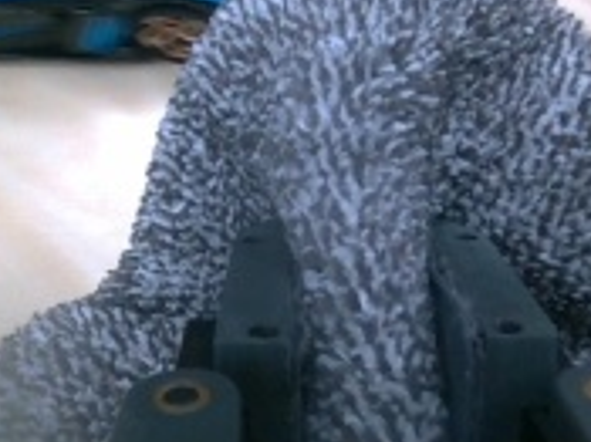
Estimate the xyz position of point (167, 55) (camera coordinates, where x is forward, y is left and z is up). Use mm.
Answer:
(176, 31, 39)

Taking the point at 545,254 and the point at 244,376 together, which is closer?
the point at 244,376

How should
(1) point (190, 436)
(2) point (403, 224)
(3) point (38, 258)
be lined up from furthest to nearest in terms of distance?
(3) point (38, 258)
(2) point (403, 224)
(1) point (190, 436)

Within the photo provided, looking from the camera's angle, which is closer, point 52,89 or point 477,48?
point 477,48

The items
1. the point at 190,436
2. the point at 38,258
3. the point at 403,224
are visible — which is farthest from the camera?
the point at 38,258

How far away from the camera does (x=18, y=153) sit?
6.91 inches

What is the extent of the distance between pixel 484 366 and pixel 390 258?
0.02m

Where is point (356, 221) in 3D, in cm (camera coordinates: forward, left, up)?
(8.1, -0.7, 0.0)

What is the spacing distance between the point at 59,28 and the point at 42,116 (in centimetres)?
2.2

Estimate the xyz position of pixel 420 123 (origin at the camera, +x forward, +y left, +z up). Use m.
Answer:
(0.088, -0.015, 0.012)

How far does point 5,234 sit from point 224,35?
0.09 m

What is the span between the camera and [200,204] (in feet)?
0.31

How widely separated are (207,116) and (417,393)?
4.5cm

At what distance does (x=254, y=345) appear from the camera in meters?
0.07

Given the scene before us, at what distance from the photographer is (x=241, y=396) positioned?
0.07m

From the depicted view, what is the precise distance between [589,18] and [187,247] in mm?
123

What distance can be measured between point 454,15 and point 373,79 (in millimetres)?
15

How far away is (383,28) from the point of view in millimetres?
91

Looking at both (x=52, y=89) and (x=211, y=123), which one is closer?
(x=211, y=123)

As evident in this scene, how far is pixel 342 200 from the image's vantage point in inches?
3.24

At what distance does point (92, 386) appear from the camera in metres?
0.09

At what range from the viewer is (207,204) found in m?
0.10

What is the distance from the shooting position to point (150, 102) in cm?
17.6
